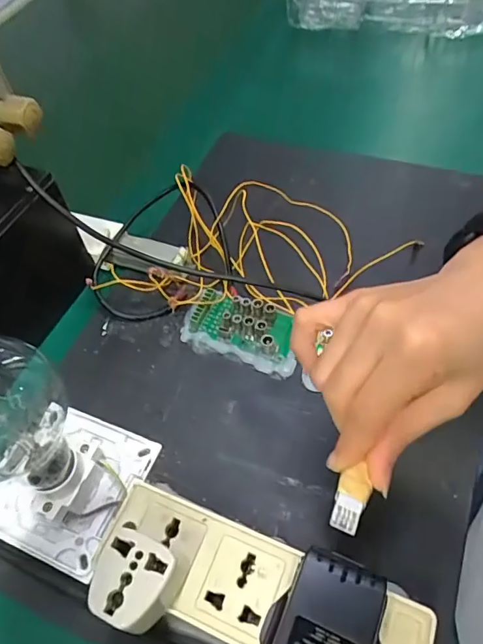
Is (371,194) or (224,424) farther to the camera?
(371,194)

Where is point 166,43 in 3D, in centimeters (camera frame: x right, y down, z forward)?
(-20.4, -76.0, 131.8)

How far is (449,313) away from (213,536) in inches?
6.56

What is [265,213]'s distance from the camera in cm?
42.0

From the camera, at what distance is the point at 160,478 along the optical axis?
30.9 centimetres

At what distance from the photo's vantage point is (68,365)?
1.189ft

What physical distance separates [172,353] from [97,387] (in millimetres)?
59

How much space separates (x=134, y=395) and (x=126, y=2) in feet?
3.802

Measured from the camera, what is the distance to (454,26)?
56.9 centimetres

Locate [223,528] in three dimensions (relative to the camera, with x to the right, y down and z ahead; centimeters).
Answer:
(-1.0, 11.2, 26.1)

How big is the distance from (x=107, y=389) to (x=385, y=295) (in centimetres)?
21.3

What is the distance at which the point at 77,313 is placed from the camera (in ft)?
1.284

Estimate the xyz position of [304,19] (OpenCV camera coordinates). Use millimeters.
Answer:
(79, -379, 606)

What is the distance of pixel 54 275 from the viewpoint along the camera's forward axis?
0.423m

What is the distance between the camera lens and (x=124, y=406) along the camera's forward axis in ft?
1.109

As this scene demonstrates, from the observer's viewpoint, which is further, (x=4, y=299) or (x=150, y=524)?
(x=4, y=299)

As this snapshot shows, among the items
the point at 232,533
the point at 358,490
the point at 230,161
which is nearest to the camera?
the point at 358,490

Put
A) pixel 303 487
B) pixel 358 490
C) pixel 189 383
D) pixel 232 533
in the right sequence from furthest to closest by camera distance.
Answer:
1. pixel 189 383
2. pixel 303 487
3. pixel 232 533
4. pixel 358 490

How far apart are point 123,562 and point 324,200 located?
39.0 cm

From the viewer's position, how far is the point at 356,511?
0.723 feet

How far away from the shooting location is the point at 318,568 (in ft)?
0.654

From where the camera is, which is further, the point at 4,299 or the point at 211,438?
the point at 4,299

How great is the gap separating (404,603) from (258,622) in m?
0.072
